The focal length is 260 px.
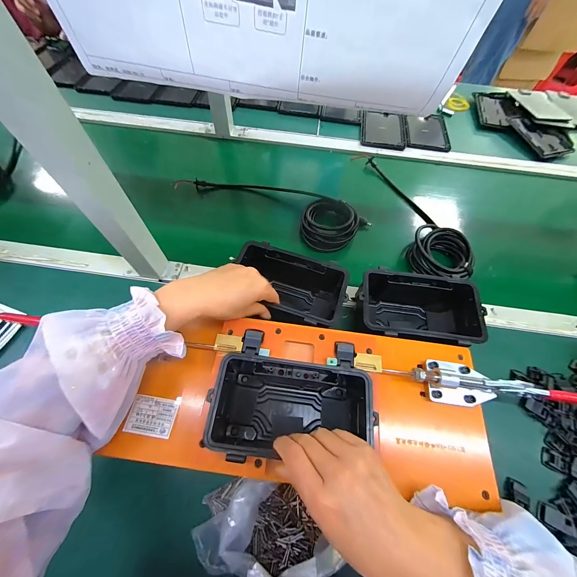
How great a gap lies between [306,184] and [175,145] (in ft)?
1.156

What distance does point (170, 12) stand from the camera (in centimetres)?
17.9

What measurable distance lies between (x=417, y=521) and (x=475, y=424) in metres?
0.161

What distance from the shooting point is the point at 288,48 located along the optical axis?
18.3 cm

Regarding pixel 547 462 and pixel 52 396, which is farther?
pixel 547 462

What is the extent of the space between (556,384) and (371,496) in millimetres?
402

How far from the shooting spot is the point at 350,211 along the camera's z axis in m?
0.514

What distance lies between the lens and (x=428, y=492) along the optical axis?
10.13 inches

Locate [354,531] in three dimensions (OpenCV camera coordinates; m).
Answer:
(0.050, 0.184, 0.194)

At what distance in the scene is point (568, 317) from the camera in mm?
466

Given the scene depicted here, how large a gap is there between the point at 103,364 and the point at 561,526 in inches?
22.41

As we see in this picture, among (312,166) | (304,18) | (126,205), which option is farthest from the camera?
(312,166)

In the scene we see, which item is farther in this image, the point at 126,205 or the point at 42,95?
the point at 126,205

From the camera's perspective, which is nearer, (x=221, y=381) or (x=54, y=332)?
(x=54, y=332)

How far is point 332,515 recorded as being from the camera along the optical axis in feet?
0.643

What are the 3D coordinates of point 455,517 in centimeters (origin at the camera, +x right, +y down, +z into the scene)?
(14.8, 20.2, 22.6)

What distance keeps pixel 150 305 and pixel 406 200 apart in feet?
1.941

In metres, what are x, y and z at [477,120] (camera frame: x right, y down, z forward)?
(0.541, -0.481, 0.726)

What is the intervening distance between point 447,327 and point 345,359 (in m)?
0.224

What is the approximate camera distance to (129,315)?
256mm

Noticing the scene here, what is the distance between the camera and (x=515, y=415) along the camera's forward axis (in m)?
0.391

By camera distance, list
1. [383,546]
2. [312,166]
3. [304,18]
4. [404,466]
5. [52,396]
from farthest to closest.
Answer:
[312,166], [404,466], [52,396], [383,546], [304,18]

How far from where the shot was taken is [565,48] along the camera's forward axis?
66.30 inches
